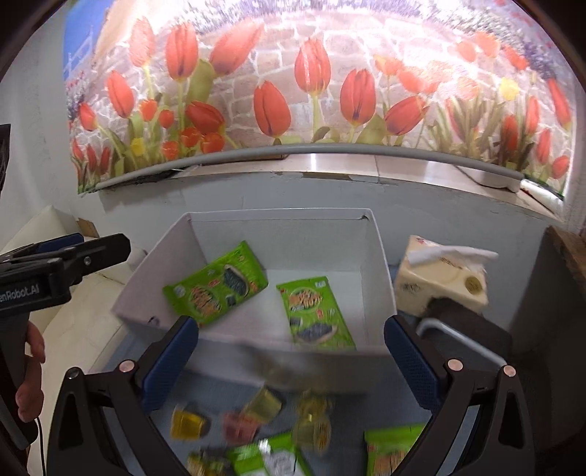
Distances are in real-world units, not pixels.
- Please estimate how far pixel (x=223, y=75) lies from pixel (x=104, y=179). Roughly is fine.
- 47 centimetres
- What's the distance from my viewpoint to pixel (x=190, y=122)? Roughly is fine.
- 35 centimetres
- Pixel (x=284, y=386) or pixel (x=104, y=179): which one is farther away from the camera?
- pixel (x=104, y=179)
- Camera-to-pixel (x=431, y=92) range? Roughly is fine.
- 24 centimetres
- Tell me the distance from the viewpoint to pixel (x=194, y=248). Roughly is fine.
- 37 centimetres
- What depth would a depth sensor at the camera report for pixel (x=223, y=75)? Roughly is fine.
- 29 centimetres
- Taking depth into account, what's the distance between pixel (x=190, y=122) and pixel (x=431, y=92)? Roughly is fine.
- 44 centimetres
